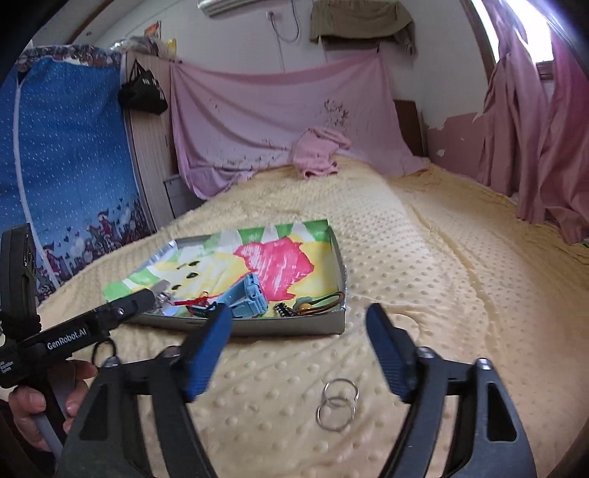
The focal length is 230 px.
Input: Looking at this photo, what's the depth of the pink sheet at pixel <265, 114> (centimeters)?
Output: Approximately 143cm.
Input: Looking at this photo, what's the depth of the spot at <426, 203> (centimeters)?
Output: Approximately 71cm.
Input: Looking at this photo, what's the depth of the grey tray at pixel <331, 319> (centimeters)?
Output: Approximately 21cm.
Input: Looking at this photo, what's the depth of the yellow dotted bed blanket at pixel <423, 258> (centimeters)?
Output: Approximately 33cm.
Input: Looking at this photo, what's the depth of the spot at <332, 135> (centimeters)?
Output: Approximately 122cm.
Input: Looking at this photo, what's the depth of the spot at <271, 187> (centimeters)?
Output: Approximately 99cm.
